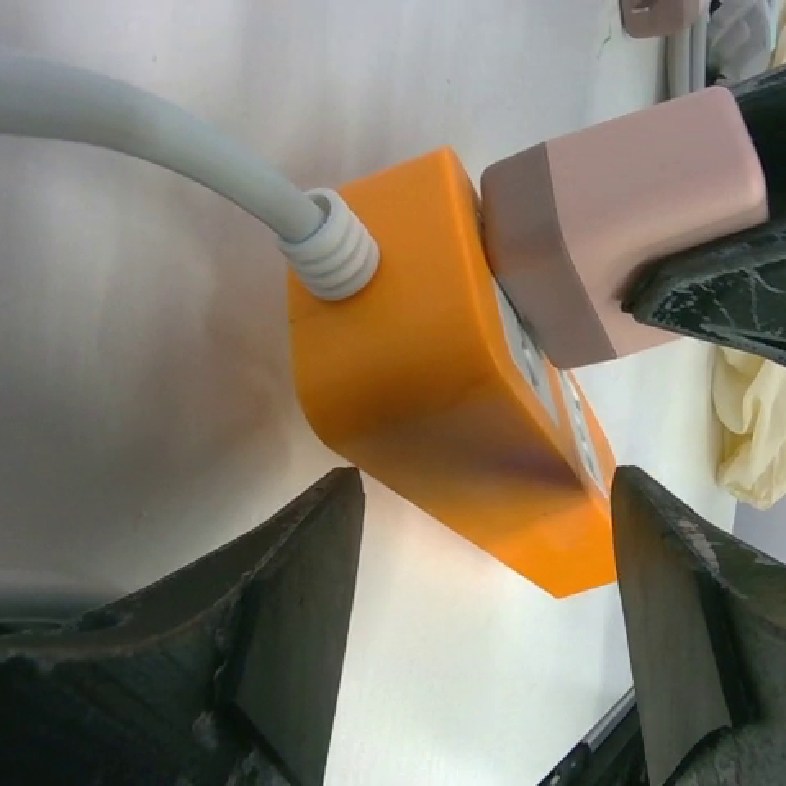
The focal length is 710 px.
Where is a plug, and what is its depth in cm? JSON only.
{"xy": [631, 189], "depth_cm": 11.1}
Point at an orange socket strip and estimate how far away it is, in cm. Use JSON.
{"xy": [434, 393], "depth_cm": 10.5}
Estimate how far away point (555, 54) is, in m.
0.23
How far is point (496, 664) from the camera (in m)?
0.26
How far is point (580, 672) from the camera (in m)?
0.33
